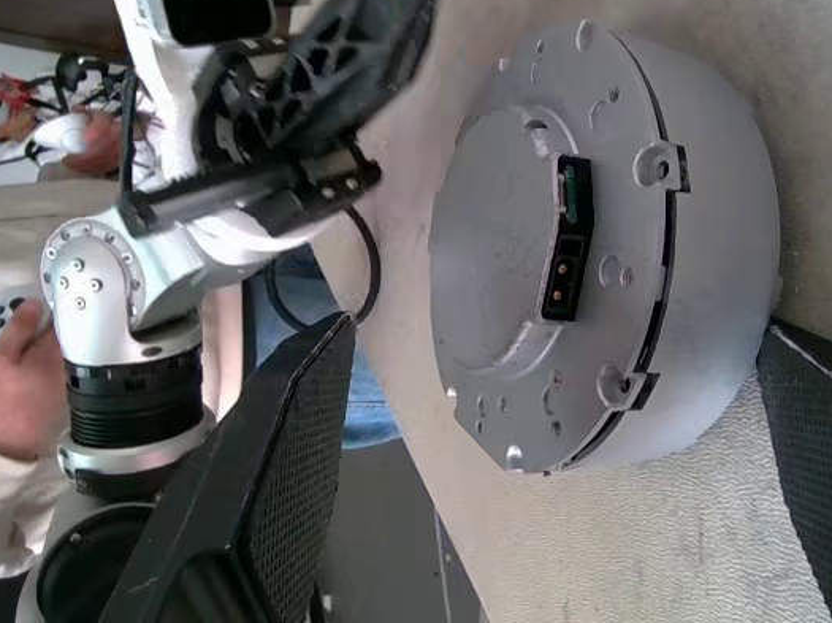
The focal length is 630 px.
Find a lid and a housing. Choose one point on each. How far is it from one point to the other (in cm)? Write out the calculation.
Lid: pixel (530, 281), depth ~ 11.3 cm
Housing: pixel (704, 290), depth ~ 9.6 cm
Offset in the image plane ~ 2.6 cm
Depth offset = 11.3 - 9.6 = 1.7 cm
Straight-line distance = sqrt(offset in the image plane**2 + depth offset**2) = sqrt(2.6**2 + 1.7**2) = 3.1 cm
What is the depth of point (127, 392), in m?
0.256
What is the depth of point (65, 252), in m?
0.246
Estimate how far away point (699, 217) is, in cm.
9.6
